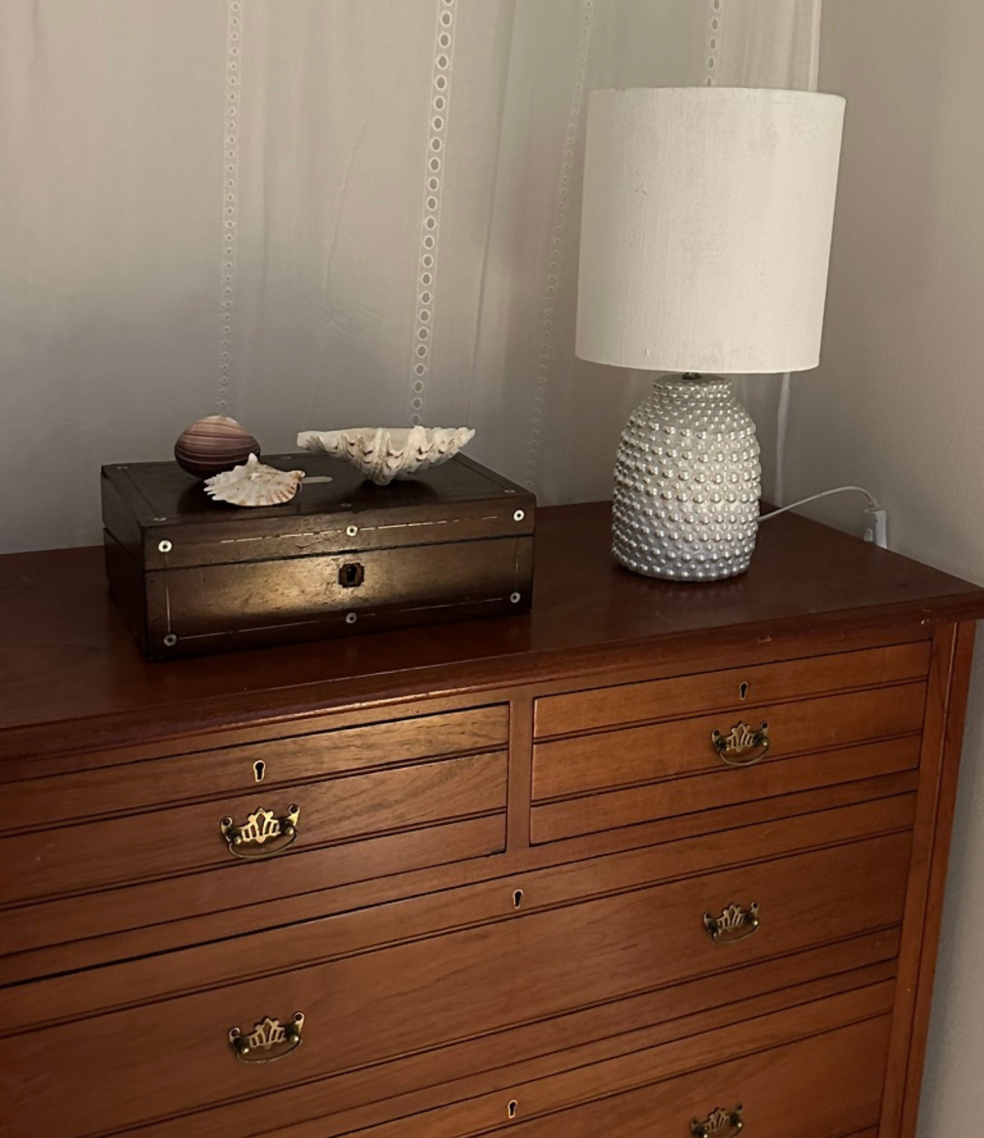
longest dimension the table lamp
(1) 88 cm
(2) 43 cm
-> 2
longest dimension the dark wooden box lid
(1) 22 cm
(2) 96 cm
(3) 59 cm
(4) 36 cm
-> 4
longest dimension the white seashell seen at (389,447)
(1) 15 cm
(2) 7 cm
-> 1
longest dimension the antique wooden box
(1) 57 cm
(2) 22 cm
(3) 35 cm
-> 3
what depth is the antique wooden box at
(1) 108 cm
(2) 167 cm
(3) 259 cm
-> 2
